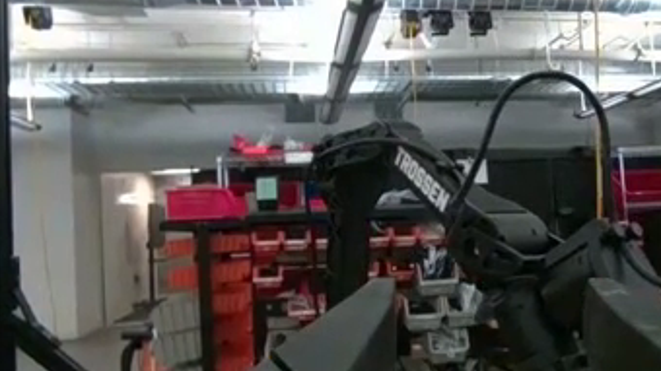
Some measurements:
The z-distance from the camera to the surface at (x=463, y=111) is 5.2 m.
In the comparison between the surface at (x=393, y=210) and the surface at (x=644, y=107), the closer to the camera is the surface at (x=393, y=210).
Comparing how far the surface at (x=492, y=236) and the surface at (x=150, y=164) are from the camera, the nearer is the surface at (x=492, y=236).
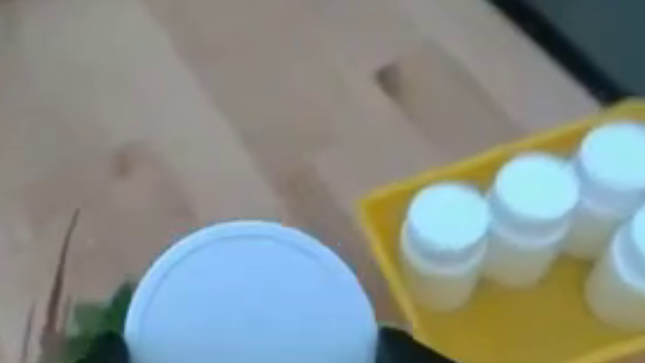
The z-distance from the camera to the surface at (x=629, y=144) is 0.4 m.
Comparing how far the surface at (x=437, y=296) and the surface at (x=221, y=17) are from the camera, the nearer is the surface at (x=437, y=296).
